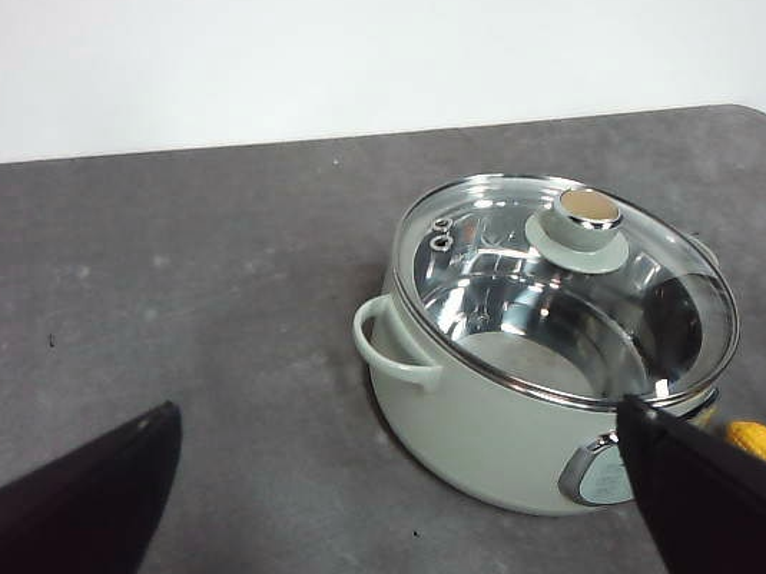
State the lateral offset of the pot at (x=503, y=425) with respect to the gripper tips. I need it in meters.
right: 0.062 m
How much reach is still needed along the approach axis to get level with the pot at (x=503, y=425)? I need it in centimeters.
22.3 cm
